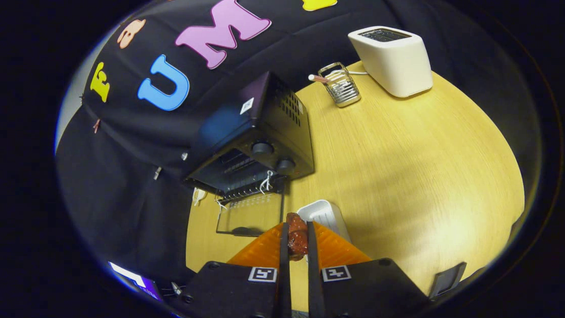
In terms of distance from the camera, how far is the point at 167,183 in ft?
3.115

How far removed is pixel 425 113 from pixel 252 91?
0.380m

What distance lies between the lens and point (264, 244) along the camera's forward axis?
104 millimetres

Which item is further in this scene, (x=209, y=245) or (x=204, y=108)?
(x=204, y=108)

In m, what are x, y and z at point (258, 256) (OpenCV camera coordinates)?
(-0.017, 0.071, 0.087)

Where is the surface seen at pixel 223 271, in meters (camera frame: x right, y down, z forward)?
(-0.033, 0.067, 0.064)

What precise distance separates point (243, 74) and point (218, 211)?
0.653 m

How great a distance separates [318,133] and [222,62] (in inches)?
22.52

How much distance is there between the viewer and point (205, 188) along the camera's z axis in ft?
1.506

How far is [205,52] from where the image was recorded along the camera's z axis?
522 mm

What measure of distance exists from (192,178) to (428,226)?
21.78 inches

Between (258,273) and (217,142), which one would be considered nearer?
(258,273)

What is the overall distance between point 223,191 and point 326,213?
349mm

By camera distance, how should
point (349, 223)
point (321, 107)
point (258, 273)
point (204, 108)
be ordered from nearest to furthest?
1. point (258, 273)
2. point (349, 223)
3. point (321, 107)
4. point (204, 108)

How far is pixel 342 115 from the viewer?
397 millimetres

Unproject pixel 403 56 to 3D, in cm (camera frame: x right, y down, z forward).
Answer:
(21.3, -21.5, 18.0)

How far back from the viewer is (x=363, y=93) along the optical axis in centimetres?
38.2

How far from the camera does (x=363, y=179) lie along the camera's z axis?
277 mm

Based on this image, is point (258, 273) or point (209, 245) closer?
point (258, 273)

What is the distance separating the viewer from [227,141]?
273 millimetres

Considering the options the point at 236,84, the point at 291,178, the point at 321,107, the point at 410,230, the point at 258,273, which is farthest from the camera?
the point at 236,84

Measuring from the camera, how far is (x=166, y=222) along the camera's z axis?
796mm

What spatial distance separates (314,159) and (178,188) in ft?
3.446
